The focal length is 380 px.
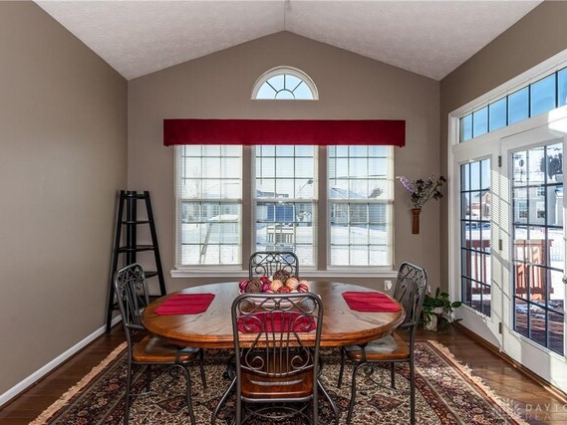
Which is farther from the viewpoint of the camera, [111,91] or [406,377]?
[111,91]

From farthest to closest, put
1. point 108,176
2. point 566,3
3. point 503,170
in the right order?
point 108,176
point 503,170
point 566,3

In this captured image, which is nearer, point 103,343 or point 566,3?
point 566,3

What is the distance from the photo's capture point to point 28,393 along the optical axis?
8.73 ft

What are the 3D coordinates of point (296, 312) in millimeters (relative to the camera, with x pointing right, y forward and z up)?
(70, 2037, -537)

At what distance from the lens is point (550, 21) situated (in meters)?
2.69

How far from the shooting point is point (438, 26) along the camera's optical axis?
135 inches

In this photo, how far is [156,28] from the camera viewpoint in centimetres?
355

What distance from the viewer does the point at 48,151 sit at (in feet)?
9.87

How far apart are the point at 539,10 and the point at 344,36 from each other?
6.00 feet

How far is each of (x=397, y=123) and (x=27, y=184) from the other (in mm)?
3672

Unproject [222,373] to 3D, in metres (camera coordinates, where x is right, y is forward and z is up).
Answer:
(-0.47, 2.95, -1.26)

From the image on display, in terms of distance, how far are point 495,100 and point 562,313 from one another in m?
1.92

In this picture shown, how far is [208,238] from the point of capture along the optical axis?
14.8 ft

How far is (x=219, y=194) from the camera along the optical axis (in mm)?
4519

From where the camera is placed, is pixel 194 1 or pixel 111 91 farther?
pixel 111 91

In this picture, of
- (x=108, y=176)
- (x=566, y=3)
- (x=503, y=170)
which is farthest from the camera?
(x=108, y=176)

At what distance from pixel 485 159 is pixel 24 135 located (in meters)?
3.89

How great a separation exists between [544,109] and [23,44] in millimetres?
3823

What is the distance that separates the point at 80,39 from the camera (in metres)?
3.45

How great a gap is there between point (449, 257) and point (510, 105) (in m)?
1.73

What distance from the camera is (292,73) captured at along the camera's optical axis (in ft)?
14.8

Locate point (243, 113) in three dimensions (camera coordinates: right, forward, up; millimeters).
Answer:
(-466, 4429, 1155)
